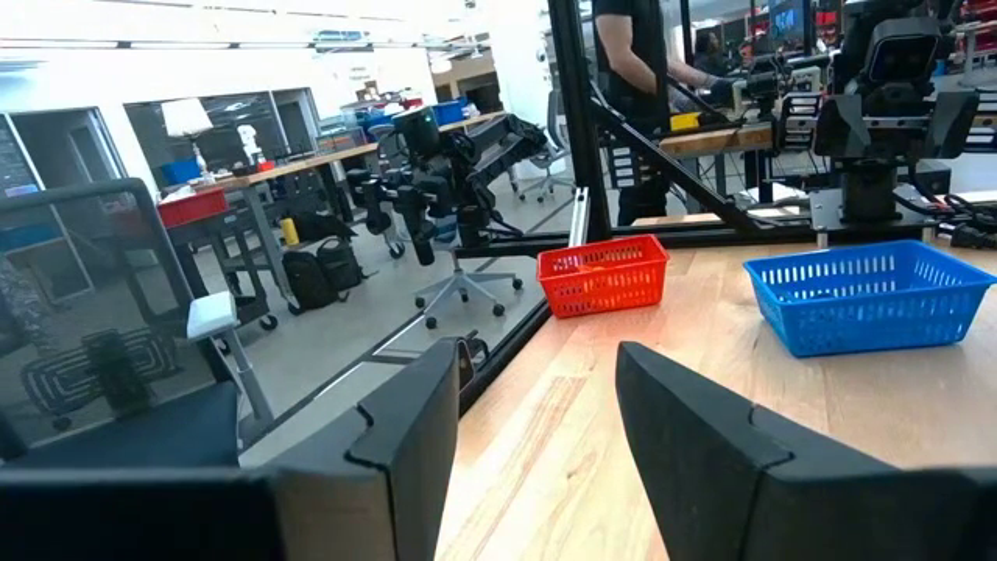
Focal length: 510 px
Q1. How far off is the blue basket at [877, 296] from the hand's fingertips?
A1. About 0.401 m.

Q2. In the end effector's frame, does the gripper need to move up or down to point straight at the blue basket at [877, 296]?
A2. Down.

